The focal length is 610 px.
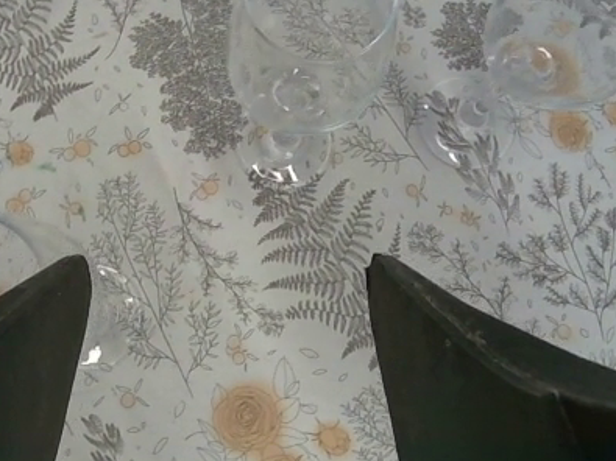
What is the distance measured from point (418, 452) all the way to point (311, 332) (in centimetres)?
29.5

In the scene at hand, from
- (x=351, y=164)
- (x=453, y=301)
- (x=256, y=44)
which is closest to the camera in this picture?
(x=453, y=301)

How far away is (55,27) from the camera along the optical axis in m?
0.42

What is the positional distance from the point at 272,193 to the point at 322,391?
13.4cm

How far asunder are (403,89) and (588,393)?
15.51 inches

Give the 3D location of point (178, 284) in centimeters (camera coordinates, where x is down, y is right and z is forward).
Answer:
(3.6, -8.6, 40.5)

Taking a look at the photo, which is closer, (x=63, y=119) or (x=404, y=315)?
(x=404, y=315)

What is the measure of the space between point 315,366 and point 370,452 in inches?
2.45

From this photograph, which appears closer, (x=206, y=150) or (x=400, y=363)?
(x=400, y=363)

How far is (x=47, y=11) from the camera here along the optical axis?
42.5 cm

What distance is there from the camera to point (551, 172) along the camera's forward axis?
450mm

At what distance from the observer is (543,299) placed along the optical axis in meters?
0.43

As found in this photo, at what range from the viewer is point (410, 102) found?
44.6 cm

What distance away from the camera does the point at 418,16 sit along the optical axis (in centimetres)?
45.9

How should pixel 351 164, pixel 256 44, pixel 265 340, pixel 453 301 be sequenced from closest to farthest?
pixel 453 301
pixel 256 44
pixel 265 340
pixel 351 164

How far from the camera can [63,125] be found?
413 millimetres

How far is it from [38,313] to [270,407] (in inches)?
12.14

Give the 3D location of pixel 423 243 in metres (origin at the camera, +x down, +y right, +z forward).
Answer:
(0.008, 0.077, 0.430)

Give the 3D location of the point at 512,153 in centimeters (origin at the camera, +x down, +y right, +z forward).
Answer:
(-5.5, 14.3, 44.9)

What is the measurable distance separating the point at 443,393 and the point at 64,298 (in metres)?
0.08

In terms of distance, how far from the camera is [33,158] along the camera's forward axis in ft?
1.33

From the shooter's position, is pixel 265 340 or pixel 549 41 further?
pixel 265 340

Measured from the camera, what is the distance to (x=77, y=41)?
0.42m
